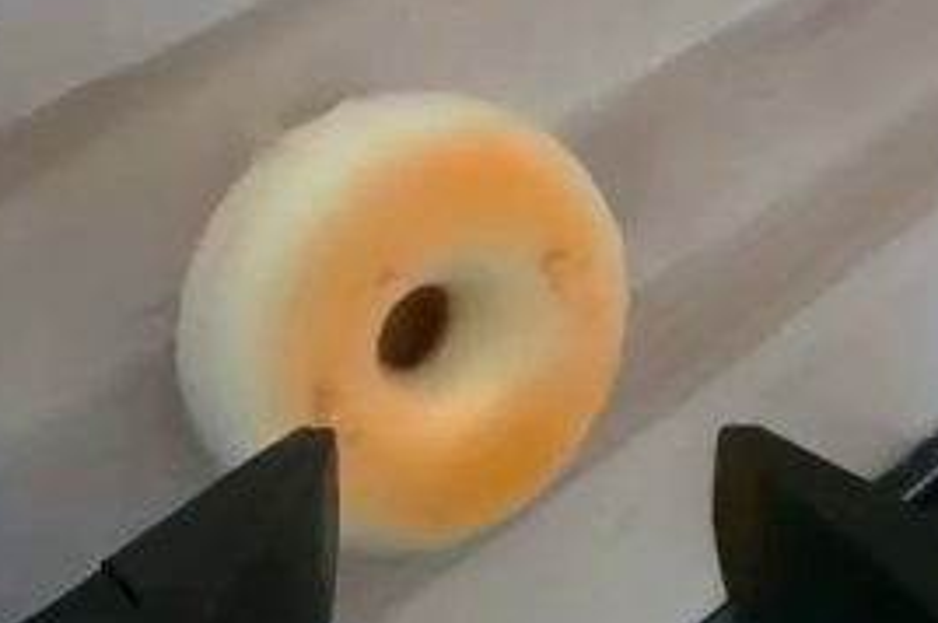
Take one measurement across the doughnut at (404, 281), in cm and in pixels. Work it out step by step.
True size ≈ 7.8 cm
Opposite edges: (222, 206), (591, 421)
Size in pixels = √((591 − 222)² + (421 − 206)²) = 427 px
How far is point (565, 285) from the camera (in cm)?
19.8
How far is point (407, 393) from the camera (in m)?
0.196
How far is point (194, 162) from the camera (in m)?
0.188
